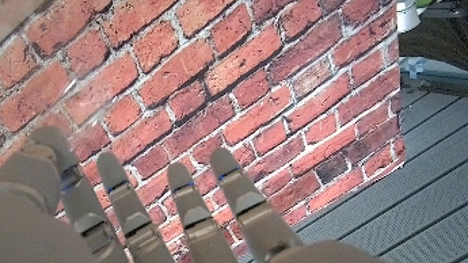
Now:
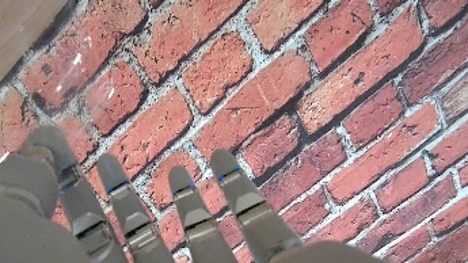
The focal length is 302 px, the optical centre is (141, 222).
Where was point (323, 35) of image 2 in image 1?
[221, 32]
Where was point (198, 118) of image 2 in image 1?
[142, 75]
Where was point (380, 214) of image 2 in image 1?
[256, 157]
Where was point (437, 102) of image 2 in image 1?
[290, 85]
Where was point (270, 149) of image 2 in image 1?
[187, 102]
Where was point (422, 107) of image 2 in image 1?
[281, 87]
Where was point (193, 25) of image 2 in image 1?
[141, 12]
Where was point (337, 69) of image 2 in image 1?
[229, 55]
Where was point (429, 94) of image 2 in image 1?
[285, 79]
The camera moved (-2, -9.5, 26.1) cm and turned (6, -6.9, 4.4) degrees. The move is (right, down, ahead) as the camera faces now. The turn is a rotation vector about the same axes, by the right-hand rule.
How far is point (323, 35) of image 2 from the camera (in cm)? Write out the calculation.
In image 1: (221, 32)
Lens distortion: small, but non-square pixels can throw off triangulation
Estimated depth ≈ 41.1 cm
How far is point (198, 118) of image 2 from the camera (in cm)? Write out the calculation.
In image 1: (142, 75)
Lens distortion: small, but non-square pixels can throw off triangulation
Estimated depth ≈ 43.6 cm
